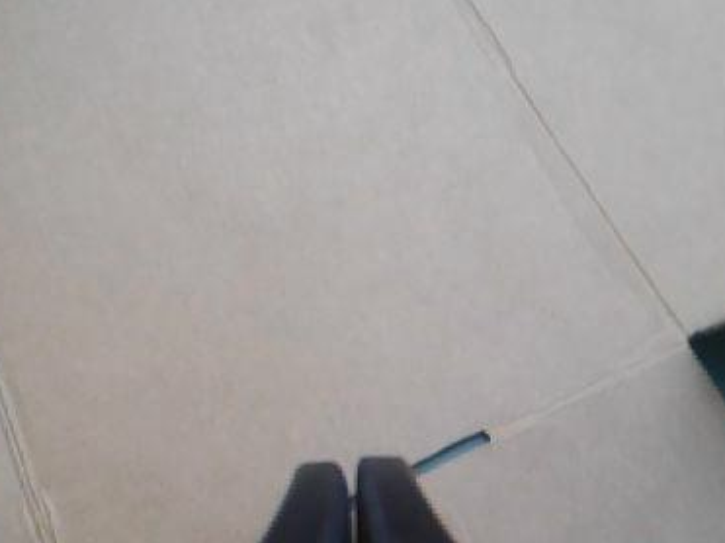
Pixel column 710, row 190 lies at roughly 10.8 inches from the camera.
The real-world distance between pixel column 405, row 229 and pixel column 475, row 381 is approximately 1.9 inches.
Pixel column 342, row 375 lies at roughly 10.2 inches from the camera.
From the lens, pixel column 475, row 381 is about 10.1 inches away.
